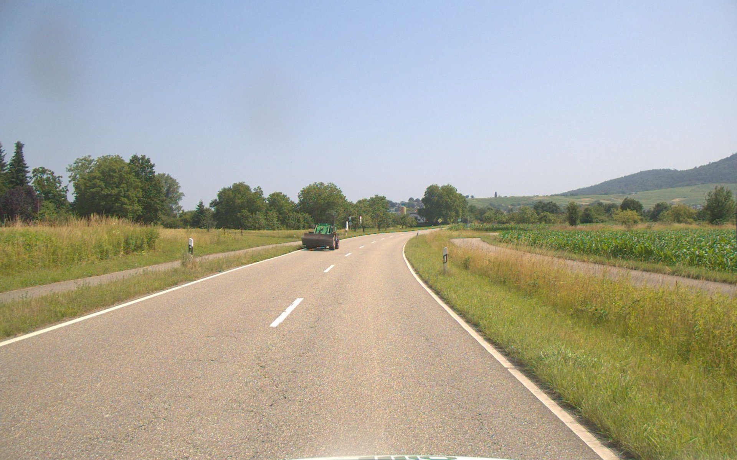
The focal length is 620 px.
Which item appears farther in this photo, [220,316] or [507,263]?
[507,263]

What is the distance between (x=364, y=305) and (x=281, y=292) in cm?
278

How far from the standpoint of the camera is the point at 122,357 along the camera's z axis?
7229 mm

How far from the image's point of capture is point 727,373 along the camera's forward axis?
6347mm

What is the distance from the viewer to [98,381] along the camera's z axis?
612cm

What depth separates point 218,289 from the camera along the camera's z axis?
48.9ft

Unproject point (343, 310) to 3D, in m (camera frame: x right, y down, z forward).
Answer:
(-0.61, 1.56, 12.03)

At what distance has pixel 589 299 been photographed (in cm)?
1088

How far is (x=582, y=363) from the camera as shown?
21.4 ft

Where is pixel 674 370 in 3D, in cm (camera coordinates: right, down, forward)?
(292, 135, 604)

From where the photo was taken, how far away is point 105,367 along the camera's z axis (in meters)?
6.66

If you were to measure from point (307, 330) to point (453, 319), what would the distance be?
9.56 ft

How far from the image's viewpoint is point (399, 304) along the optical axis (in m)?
13.2

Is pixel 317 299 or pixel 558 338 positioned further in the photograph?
pixel 317 299

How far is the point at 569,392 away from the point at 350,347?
3.20 meters

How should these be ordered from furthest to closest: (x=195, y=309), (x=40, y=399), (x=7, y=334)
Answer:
1. (x=195, y=309)
2. (x=7, y=334)
3. (x=40, y=399)

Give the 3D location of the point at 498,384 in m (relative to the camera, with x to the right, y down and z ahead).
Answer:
(1.28, 1.56, 6.41)

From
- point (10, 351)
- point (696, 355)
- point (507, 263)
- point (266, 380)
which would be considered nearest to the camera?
point (266, 380)

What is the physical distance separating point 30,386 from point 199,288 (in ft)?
30.7

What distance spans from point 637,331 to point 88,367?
7.07 m

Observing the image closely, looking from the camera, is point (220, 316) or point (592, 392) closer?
point (592, 392)

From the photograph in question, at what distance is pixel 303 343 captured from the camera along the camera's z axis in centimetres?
842

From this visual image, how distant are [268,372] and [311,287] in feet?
30.9
